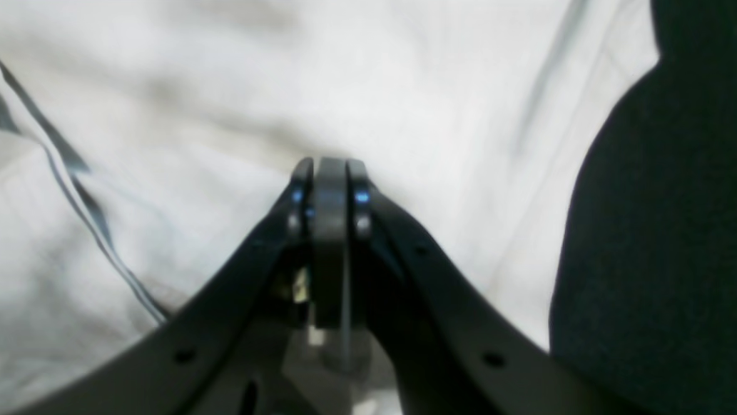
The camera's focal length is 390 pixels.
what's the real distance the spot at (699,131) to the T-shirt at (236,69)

14.6 cm

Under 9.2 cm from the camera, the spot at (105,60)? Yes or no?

no

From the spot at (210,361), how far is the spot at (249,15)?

10.8 cm

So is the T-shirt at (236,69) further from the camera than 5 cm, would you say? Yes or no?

yes

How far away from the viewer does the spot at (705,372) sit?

13.1 cm

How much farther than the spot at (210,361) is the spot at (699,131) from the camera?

7.4 cm

